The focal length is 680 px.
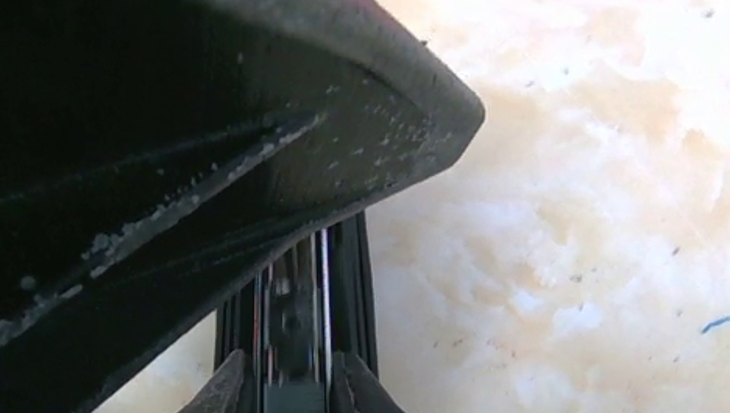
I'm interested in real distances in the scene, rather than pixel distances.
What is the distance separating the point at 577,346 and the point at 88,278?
0.14m

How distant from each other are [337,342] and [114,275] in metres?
0.07

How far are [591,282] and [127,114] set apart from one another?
0.15m

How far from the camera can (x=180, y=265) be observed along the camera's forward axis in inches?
2.81

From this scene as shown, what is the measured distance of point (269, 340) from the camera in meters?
0.13

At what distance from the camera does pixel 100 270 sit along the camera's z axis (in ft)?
0.20

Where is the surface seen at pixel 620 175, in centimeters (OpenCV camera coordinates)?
(7.2, -0.8, 19.8)

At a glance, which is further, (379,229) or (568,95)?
(568,95)

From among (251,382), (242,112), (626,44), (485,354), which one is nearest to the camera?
(242,112)

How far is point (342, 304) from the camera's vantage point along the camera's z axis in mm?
139

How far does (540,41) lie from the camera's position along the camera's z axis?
22.4 cm

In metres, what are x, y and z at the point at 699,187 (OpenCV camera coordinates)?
(0.094, -0.005, 0.197)

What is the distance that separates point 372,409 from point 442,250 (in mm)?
88

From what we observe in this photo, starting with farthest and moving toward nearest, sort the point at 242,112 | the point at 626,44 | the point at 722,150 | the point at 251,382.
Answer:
the point at 626,44 > the point at 722,150 > the point at 251,382 > the point at 242,112

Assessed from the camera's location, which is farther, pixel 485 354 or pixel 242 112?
pixel 485 354

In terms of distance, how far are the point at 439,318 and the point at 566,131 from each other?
72 mm

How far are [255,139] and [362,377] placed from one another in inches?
2.55

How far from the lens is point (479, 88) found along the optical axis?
0.702 ft

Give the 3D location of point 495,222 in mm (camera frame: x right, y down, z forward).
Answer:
(36, 5, 190)

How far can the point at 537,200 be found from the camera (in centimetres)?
19.4

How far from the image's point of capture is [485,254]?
0.605 ft

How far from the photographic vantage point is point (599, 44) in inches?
8.83
